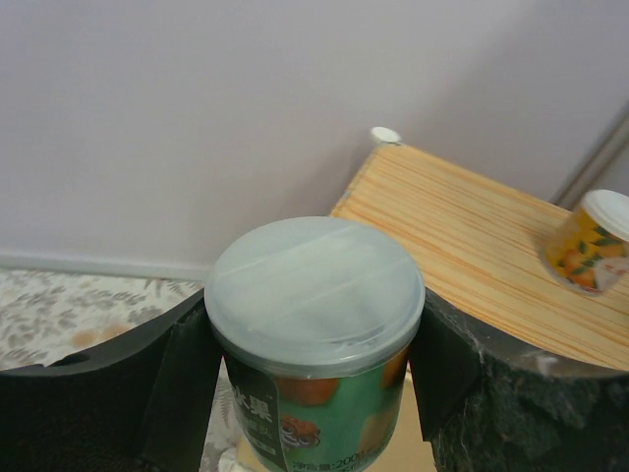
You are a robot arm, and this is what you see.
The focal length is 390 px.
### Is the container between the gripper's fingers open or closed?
It is closed with a whitish lid.

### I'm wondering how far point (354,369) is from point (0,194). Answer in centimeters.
62.5 centimetres

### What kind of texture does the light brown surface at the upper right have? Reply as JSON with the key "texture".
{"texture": "wood grain"}

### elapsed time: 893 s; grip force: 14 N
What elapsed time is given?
893 s

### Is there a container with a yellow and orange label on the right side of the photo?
Yes, there is one on the wooden surface at the right.

